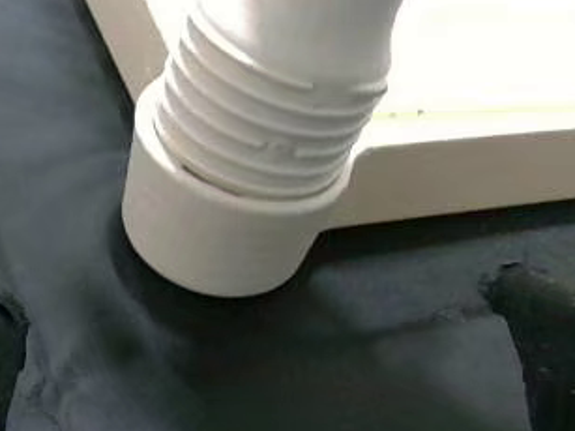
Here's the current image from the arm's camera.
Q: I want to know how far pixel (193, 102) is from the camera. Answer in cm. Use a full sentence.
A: The depth of pixel (193, 102) is 16.6 cm.
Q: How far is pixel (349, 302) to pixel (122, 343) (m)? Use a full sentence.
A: The actual distance between pixel (349, 302) and pixel (122, 343) is close to 0.067 m.
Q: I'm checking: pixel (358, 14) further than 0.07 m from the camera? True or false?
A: True
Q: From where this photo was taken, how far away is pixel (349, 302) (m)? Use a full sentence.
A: Pixel (349, 302) has a depth from the camera of 0.217 m.
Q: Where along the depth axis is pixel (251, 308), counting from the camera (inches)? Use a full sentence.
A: From the lens, pixel (251, 308) is about 8.0 in away.
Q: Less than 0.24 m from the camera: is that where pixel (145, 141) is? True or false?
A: True
